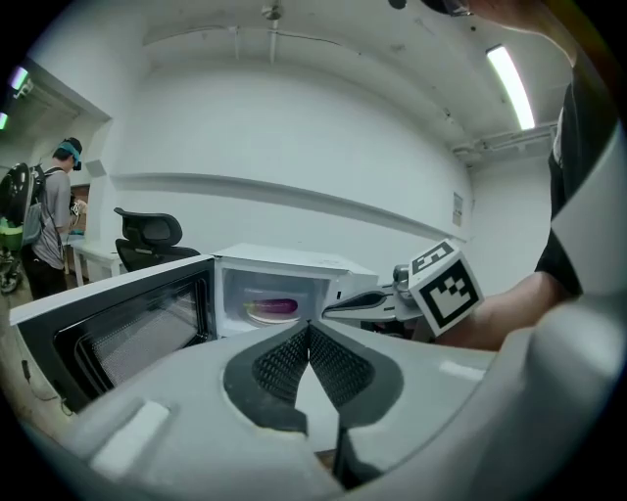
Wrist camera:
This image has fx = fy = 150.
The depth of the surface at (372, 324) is 169 millimeters.
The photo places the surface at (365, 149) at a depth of 1414 millimeters.
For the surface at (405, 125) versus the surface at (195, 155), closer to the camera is the surface at (195, 155).
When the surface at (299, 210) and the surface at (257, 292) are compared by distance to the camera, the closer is the surface at (257, 292).
